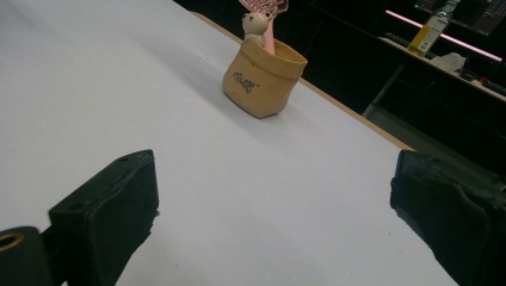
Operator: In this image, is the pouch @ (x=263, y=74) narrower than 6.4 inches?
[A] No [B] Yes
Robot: B
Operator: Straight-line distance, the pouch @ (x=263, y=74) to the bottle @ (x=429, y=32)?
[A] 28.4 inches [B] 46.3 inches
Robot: B
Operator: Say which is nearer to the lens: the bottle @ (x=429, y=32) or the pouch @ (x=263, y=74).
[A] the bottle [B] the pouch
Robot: B
